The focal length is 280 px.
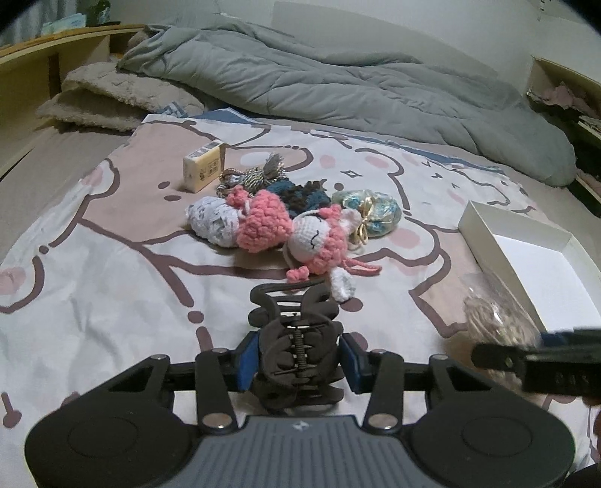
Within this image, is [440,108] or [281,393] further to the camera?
[440,108]

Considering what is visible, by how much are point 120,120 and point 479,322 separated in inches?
29.51

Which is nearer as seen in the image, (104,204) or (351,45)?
(104,204)

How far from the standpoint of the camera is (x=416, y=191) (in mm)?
440

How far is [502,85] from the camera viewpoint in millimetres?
812

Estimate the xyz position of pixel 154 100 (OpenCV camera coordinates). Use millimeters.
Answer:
(-330, -397, 481)

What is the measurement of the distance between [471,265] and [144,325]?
373 millimetres

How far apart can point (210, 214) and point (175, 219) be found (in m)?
0.064

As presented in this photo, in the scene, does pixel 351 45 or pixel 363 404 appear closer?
pixel 363 404

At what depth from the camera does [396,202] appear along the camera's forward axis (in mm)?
327

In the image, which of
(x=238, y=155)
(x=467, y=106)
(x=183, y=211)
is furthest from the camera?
(x=467, y=106)

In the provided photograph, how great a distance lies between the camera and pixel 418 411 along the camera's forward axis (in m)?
0.173

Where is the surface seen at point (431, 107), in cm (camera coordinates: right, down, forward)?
(40.6, -52.1, 68.6)

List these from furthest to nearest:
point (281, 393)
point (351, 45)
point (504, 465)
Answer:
point (351, 45) > point (281, 393) > point (504, 465)

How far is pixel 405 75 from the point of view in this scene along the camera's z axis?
810 mm

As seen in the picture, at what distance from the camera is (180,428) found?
0.055 m

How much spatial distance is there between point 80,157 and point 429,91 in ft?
3.431

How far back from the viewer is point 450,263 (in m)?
0.312

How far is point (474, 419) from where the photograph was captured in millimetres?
54

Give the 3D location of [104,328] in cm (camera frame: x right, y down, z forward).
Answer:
(-16.4, 4.4, 19.0)

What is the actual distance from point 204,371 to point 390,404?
0.193ft

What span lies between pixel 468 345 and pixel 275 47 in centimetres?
99.4

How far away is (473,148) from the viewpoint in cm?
74.0
